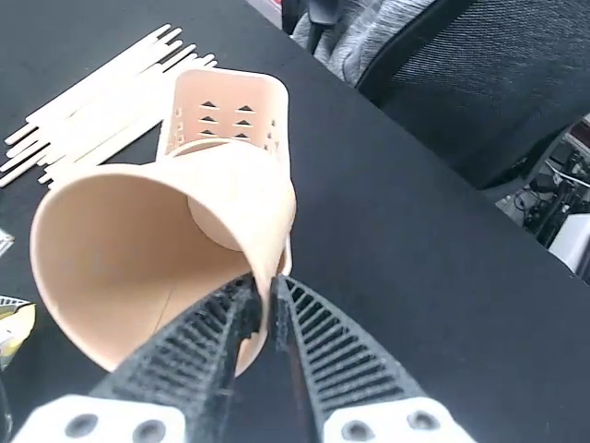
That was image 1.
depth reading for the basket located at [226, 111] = 283 mm
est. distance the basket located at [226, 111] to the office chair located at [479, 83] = 392 mm
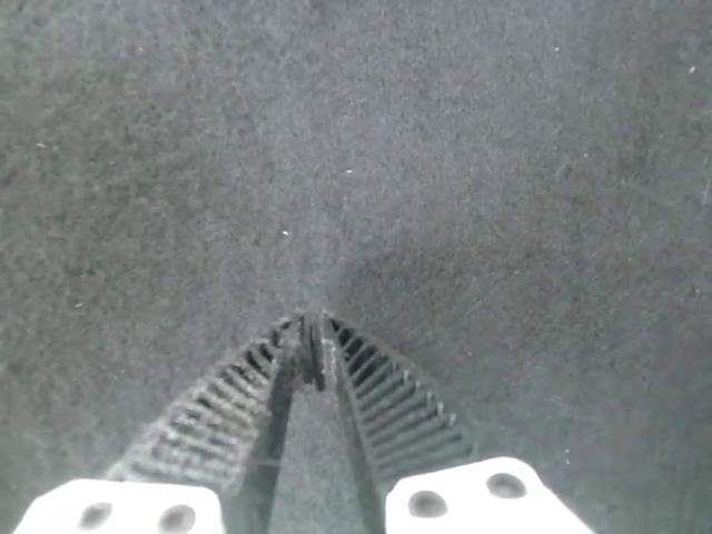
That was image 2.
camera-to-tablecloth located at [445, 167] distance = 142 mm
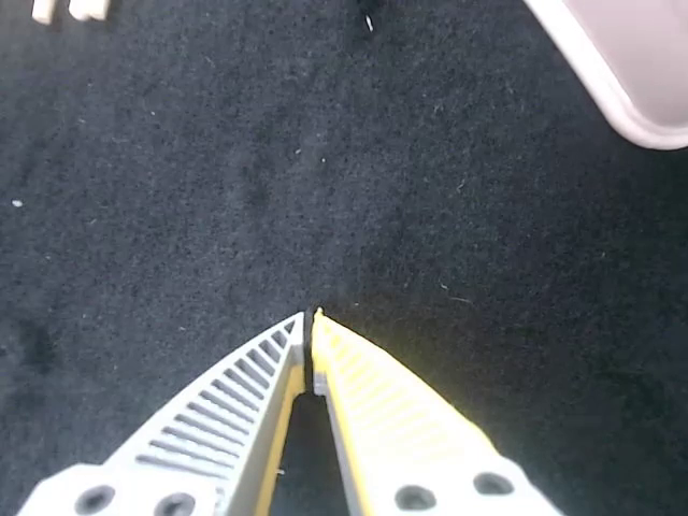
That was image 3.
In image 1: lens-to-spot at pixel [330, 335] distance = 104 mm
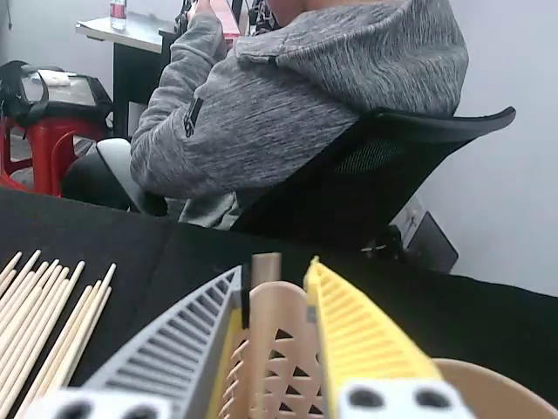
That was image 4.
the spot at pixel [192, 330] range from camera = 97 mm
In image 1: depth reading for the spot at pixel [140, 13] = 470 mm
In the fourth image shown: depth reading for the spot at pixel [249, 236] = 483 mm
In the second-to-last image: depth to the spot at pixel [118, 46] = 143 mm
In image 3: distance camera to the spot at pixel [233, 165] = 140 mm
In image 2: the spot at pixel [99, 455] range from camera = 145 mm
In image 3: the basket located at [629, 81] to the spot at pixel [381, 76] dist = 71 mm
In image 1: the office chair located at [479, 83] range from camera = 534 mm
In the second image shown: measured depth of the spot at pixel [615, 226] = 144 mm
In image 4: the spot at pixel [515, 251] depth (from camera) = 1073 mm
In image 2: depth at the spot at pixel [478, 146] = 142 mm
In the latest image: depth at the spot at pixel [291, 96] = 423 mm
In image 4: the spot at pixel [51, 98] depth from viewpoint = 1250 mm
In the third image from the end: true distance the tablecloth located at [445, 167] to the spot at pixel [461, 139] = 9 mm
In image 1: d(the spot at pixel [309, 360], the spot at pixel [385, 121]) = 411 mm
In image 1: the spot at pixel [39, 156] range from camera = 388 mm
